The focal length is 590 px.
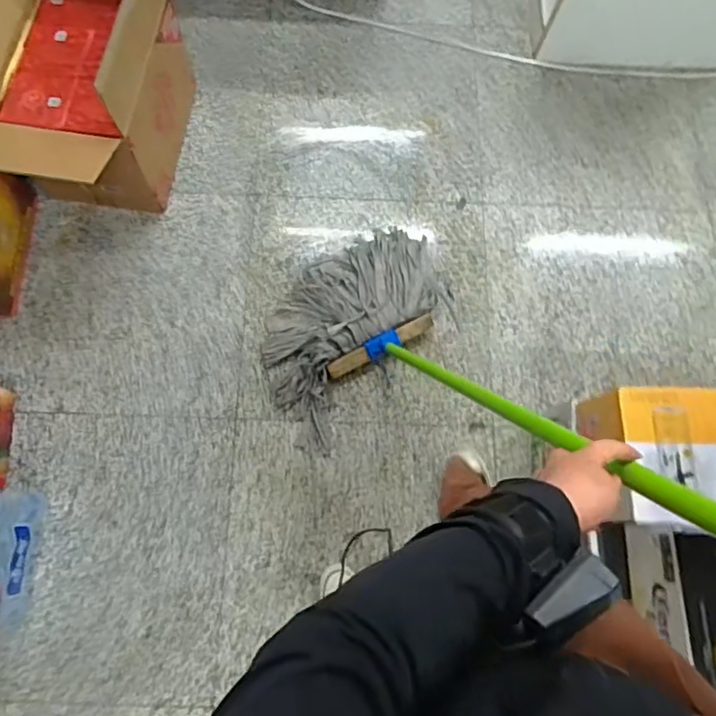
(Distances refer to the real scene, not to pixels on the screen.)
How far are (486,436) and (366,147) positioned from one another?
0.832m

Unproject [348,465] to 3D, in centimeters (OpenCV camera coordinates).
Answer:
(-2.4, 24.7, 138.4)

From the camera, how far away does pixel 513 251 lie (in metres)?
1.549

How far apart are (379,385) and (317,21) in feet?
3.678

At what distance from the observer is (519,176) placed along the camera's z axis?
160.9cm

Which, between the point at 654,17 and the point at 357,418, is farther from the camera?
the point at 654,17

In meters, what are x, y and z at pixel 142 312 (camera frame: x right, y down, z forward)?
(-0.538, -0.115, 1.450)

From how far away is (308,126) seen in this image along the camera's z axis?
160.2 centimetres

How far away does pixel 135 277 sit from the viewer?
1.469 m

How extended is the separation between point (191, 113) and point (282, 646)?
63.35 inches

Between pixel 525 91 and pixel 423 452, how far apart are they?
1.091 metres

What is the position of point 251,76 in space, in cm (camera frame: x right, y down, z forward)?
(-30.6, -80.9, 163.4)

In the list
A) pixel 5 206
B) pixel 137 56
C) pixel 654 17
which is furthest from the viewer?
pixel 654 17

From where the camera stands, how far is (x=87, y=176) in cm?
112.9

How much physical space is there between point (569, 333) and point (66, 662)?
1371 mm

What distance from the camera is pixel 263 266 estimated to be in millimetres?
1487

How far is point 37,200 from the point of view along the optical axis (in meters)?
1.480

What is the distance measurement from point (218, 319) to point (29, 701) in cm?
89.8

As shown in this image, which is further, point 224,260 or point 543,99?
point 543,99

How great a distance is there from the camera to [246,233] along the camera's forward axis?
1.511 metres

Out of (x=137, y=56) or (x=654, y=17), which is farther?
(x=654, y=17)

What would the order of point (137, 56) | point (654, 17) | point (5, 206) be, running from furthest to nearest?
point (654, 17), point (5, 206), point (137, 56)

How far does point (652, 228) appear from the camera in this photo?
160.4 cm
